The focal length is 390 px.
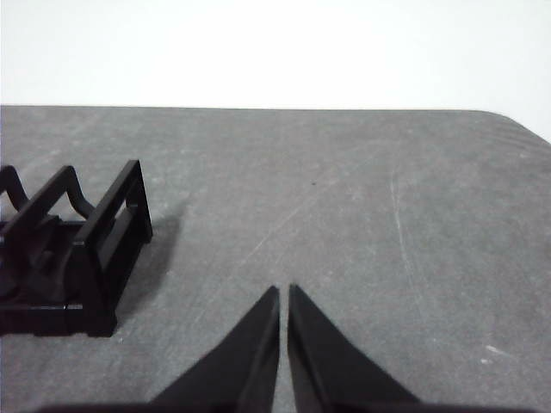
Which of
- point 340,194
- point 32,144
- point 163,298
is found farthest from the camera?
point 32,144

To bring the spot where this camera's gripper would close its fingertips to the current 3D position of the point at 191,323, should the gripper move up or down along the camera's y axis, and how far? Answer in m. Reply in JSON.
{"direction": "down", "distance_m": 0.055}

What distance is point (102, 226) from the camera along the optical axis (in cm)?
25.4

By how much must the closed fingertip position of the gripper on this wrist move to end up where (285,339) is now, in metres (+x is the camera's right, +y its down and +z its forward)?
(0.001, 0.063, 0.144)

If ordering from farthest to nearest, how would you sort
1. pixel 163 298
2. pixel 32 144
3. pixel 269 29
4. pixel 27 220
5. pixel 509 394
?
pixel 269 29 > pixel 32 144 > pixel 163 298 > pixel 27 220 > pixel 509 394

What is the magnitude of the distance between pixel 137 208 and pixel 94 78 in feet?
1.463

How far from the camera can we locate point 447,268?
0.335m

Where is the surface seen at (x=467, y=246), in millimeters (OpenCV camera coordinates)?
(173, 39, 364)

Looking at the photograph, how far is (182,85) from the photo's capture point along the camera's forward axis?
0.679 meters

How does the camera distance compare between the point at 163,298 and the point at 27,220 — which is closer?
the point at 27,220

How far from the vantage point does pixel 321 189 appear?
1.486 feet

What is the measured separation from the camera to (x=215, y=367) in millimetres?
76

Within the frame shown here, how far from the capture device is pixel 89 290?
247 millimetres

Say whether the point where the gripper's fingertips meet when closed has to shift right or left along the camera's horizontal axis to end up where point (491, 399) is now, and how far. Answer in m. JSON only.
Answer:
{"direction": "right", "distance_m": 0.124}

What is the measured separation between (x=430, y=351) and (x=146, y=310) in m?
0.202

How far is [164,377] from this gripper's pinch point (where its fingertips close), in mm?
160

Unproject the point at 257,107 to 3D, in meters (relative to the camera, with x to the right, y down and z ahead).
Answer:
(-0.045, -0.179, 0.705)

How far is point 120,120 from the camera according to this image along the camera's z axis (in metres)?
0.636

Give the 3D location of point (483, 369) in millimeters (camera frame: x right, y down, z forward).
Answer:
(129, 106, 250)

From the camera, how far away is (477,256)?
1.147 feet

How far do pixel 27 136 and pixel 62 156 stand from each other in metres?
0.104

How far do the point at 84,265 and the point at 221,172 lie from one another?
0.264 metres

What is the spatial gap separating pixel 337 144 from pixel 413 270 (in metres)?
0.287

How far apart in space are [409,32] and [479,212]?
1.233 feet

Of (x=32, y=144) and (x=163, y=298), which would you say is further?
(x=32, y=144)

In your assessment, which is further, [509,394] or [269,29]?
[269,29]

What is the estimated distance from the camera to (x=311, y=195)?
440 millimetres
